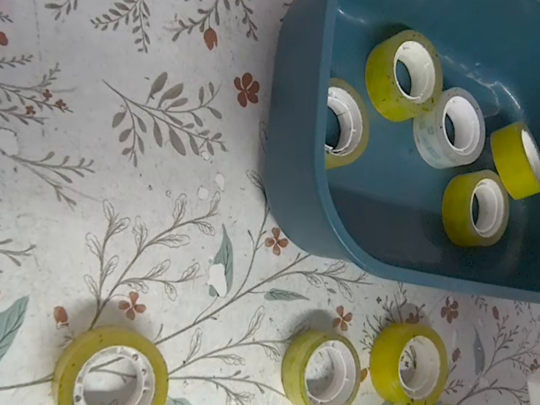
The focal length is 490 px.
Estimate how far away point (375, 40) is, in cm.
31.6
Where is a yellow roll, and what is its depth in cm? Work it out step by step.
Pixel: (112, 372)
Edge pixels: (54, 388), (167, 388)
Size in pixels = 167 - 54 = 113 px
Actual size ≈ 4.9 cm
Distance from the camera = focal length × actual size / size in pixels = 490 × 4.9 / 113 = 21.2 cm
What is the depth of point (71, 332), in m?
0.230
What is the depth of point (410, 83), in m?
0.326
